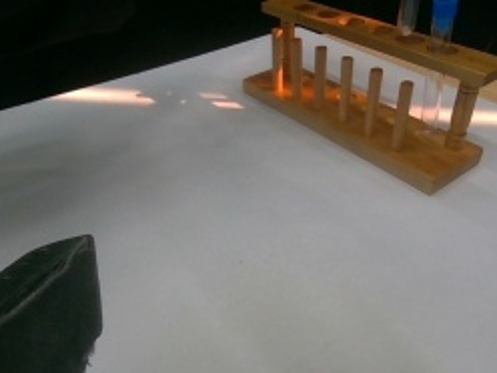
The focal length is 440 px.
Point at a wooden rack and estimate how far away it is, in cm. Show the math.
Location: (427, 155)
Edge pixels: (348, 150), (390, 24)
Size in pixels = √((390 − 348)² + (150 − 24)²) = 133 px
Actual size ≈ 10.8 cm
Distance from the camera = focal length × actual size / size in pixels = 440 × 10.8 / 133 = 35.7 cm
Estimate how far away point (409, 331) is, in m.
0.241
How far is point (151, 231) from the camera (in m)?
0.310
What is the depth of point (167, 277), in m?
0.277
